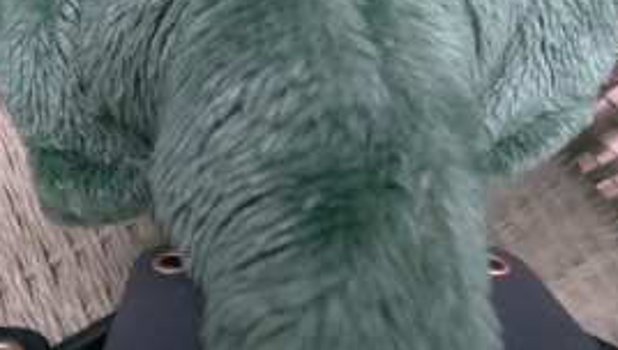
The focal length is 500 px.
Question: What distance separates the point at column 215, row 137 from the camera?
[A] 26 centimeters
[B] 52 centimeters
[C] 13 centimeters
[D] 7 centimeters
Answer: [D] 7 centimeters

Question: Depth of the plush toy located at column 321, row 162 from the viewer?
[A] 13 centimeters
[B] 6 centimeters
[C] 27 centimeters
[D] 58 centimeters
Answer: [B] 6 centimeters

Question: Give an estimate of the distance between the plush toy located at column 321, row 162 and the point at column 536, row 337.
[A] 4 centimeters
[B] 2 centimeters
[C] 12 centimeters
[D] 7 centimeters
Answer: [A] 4 centimeters

